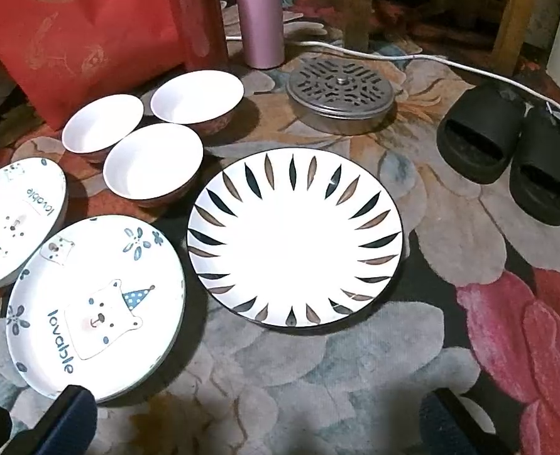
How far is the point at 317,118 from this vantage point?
1.502 ft

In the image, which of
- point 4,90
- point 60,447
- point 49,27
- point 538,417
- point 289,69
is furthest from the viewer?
point 4,90

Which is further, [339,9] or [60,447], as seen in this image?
[339,9]

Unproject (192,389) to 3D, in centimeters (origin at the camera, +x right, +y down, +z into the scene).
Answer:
(-7.3, 13.5, 29.8)

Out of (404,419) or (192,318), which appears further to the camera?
(192,318)

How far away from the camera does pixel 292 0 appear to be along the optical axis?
0.73 meters

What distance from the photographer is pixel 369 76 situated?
1.604ft

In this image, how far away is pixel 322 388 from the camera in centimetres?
29.8

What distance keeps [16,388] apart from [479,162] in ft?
1.85

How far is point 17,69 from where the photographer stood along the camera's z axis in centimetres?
40.2

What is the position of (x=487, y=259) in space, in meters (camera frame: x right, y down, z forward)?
(0.220, 0.026, 0.366)

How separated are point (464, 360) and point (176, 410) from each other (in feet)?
0.85

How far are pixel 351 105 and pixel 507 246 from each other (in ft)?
0.79

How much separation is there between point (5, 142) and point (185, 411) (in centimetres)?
52.7

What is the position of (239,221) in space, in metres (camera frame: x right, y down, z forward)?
(-0.040, -0.006, 0.387)

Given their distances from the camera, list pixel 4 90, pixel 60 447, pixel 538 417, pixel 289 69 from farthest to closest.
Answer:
pixel 4 90 → pixel 289 69 → pixel 538 417 → pixel 60 447

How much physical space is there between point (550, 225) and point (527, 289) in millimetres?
111

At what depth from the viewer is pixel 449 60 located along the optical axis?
0.59 m

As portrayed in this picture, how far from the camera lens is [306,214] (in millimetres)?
393

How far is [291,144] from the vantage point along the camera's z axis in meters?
0.46

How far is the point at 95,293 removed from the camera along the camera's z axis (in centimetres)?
34.2

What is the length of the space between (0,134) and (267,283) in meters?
0.54

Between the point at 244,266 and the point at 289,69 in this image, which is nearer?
the point at 244,266
